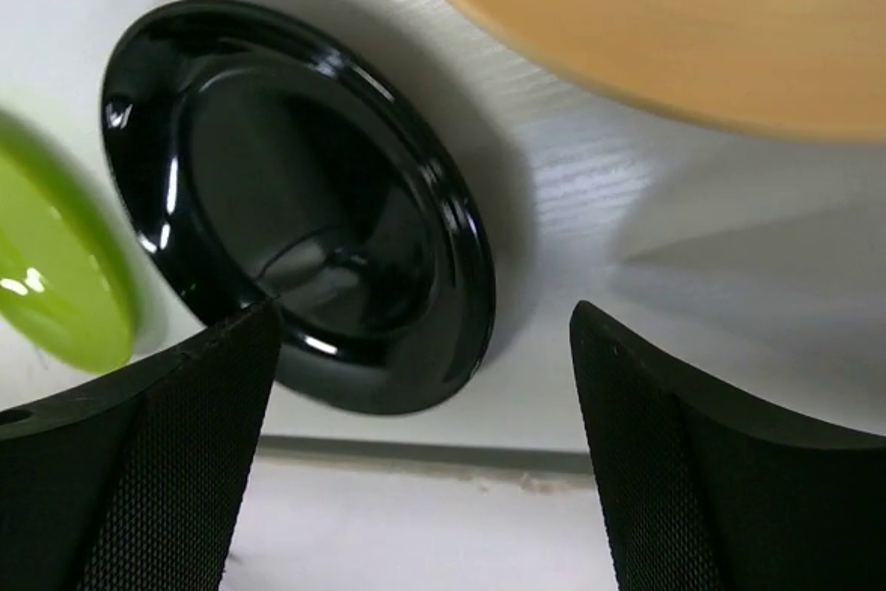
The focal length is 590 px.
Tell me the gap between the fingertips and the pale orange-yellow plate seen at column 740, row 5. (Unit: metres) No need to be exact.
0.10 metres

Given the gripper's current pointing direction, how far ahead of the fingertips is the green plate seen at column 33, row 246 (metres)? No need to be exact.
0.11 metres

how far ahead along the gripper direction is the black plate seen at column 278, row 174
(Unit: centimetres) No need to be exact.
5 centimetres

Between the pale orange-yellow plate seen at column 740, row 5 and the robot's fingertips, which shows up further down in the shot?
the robot's fingertips

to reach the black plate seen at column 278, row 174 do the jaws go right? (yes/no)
no

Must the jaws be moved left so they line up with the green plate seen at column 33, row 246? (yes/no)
yes

